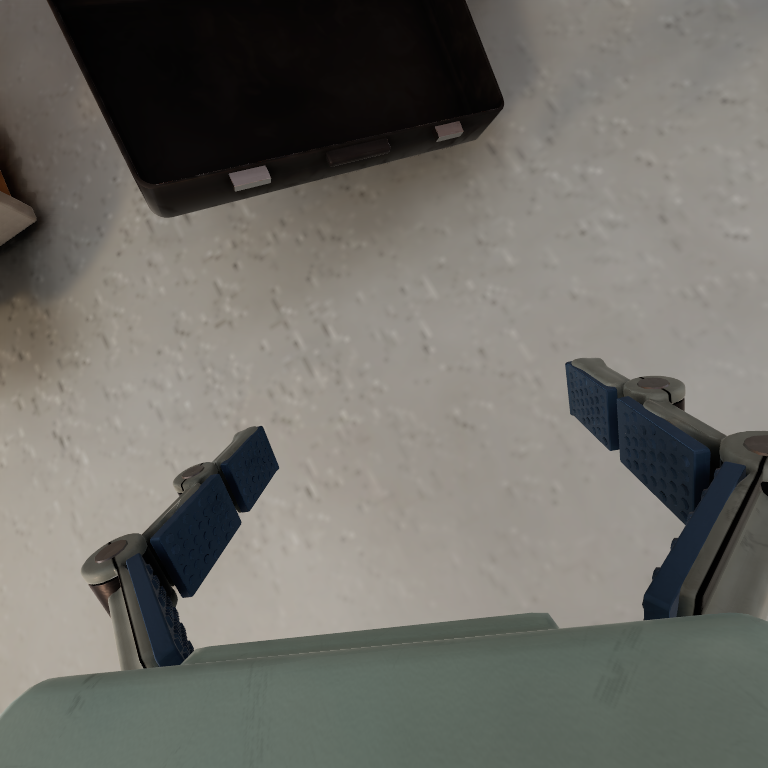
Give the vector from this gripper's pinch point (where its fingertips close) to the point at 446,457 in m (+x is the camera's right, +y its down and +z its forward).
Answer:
(0.071, 0.081, 0.317)

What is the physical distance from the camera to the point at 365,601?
0.486m

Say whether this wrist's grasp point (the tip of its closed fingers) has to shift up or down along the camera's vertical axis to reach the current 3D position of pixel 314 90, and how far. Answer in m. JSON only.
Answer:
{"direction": "up", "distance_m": 0.337}

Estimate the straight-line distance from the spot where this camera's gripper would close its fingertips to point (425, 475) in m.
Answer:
0.339

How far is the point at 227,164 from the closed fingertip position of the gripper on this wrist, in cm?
35.0

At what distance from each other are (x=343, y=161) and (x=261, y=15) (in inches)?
7.69

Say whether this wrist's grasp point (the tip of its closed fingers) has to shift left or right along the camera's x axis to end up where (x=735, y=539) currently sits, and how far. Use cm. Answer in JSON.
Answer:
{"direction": "right", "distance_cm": 5.1}

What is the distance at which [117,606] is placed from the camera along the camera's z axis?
0.312 feet

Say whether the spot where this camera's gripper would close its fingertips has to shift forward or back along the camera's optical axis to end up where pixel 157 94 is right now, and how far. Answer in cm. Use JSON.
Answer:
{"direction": "forward", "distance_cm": 18.0}

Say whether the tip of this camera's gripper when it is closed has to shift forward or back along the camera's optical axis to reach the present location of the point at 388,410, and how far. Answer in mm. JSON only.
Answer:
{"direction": "forward", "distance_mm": 335}

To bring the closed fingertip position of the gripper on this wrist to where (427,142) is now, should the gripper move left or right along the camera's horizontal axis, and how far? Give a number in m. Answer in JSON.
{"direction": "right", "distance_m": 0.038}

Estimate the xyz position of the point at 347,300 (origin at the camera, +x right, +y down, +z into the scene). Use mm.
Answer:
(-52, -120, 528)

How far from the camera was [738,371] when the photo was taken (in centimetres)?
44.0

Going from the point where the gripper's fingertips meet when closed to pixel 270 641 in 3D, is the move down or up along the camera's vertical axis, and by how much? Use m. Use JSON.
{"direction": "down", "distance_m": 0.021}

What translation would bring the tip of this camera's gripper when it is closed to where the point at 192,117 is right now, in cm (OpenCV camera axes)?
(-19.9, -27.6, 18.9)

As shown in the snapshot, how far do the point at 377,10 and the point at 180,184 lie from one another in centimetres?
34.3

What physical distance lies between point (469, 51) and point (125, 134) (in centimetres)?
38.8

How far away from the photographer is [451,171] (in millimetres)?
520

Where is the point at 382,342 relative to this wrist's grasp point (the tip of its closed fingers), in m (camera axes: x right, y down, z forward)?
(-0.014, -0.074, 0.345)

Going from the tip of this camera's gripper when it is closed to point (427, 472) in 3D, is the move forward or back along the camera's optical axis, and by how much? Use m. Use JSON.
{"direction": "forward", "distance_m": 0.319}
